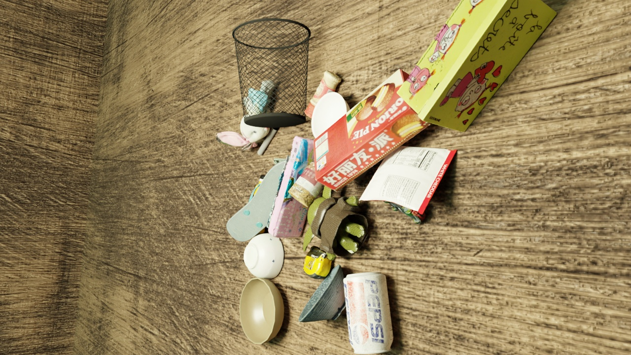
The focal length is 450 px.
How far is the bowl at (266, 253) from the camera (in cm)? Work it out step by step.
Endpoints: (264, 233), (264, 278)
Physical size ≈ 11.2 cm
Size in the image = 278 - 233 = 45 px
Distance from the camera = focal length × physical size / size in the image = 450 × 11.2 / 45 = 112.0 cm
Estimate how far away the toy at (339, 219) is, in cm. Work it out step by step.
Endpoints: (330, 189), (330, 260)
Physical size ≈ 14.3 cm
Size in the image = 260 - 189 = 71 px
Distance from the camera = focal length × physical size / size in the image = 450 × 14.3 / 71 = 90.6 cm
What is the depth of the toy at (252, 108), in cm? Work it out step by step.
Endpoints: (273, 82), (228, 144)
Physical size ≈ 20.1 cm
Size in the image = √((273 - 228)² + (144 - 82)²) = 77 px
Distance from the camera = focal length × physical size / size in the image = 450 × 20.1 / 77 = 117.5 cm
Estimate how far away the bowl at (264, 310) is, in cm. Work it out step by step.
Endpoints: (260, 278), (260, 344)
Physical size ≈ 15.9 cm
Size in the image = 344 - 278 = 66 px
Distance from the camera = focal length × physical size / size in the image = 450 × 15.9 / 66 = 108.4 cm
